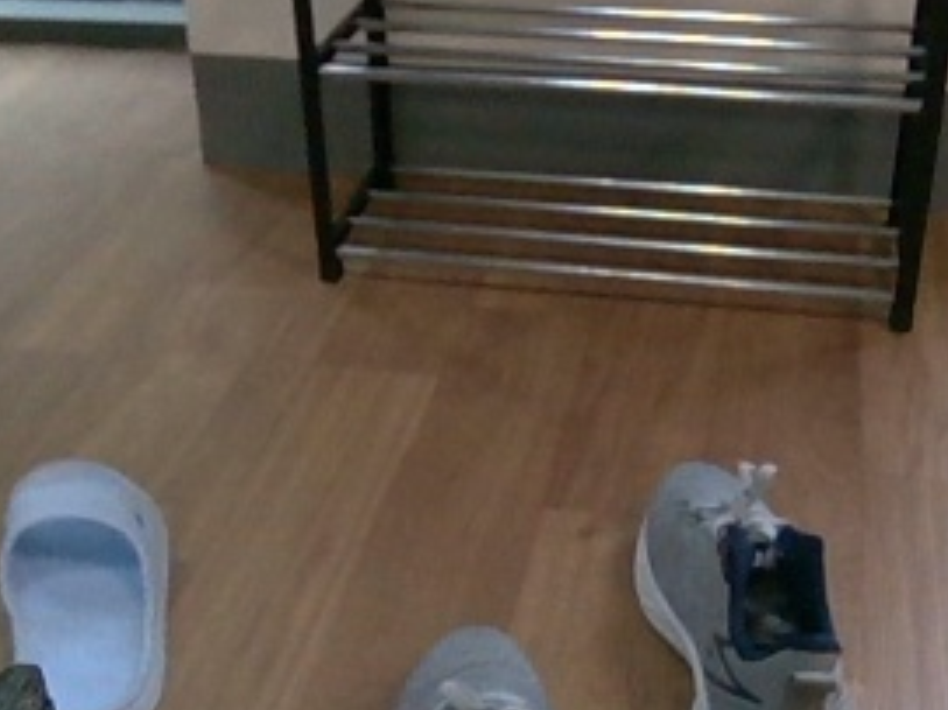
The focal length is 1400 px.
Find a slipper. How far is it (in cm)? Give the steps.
Position in the image: (85, 536)
Edges: (5, 603), (162, 603)
Span in pixels = 162 − 5 = 157 px
Actual span ≈ 9.8 cm
Depth = focal length × actual span / span in pixels = 1400 × 9.8 / 157 = 87.4 cm
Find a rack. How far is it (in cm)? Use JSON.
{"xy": [599, 232], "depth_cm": 134.1}
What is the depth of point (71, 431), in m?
1.050
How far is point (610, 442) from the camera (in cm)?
103.0
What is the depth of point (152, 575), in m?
0.874
